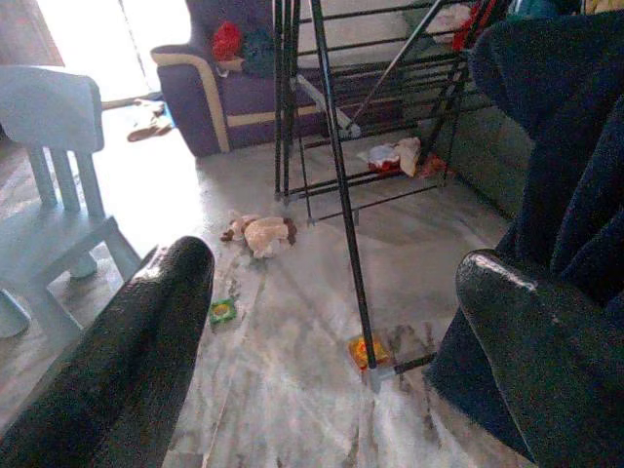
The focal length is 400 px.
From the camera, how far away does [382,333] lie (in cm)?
92.7

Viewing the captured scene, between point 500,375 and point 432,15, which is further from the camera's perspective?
point 432,15

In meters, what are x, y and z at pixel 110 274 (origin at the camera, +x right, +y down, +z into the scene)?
(-0.597, 0.120, 1.141)

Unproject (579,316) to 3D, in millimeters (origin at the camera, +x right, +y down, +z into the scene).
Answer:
(46, 14, 67)

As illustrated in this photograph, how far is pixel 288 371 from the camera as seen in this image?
868 millimetres

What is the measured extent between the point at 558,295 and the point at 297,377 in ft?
2.776

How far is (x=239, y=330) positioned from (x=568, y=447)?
0.949 meters

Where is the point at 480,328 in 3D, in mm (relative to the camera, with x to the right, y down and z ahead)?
(40, 23, 93)

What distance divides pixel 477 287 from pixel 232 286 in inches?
40.46

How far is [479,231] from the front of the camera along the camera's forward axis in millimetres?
1176

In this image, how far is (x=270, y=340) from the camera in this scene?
933 millimetres

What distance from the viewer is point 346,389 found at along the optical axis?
32.60 inches

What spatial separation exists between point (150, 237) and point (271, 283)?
18.50 inches

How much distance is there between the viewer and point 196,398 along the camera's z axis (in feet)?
2.731

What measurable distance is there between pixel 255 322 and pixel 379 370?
327 mm

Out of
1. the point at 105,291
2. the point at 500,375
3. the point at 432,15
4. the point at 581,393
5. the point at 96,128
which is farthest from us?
the point at 105,291

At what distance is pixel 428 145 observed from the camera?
4.408ft

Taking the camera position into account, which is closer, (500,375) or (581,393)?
(581,393)

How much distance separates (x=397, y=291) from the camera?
3.366ft

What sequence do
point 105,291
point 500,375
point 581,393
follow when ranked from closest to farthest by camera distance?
point 581,393, point 500,375, point 105,291

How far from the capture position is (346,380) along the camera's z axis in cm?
84.3

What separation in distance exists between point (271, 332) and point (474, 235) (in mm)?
666

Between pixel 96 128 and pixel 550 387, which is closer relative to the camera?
pixel 550 387
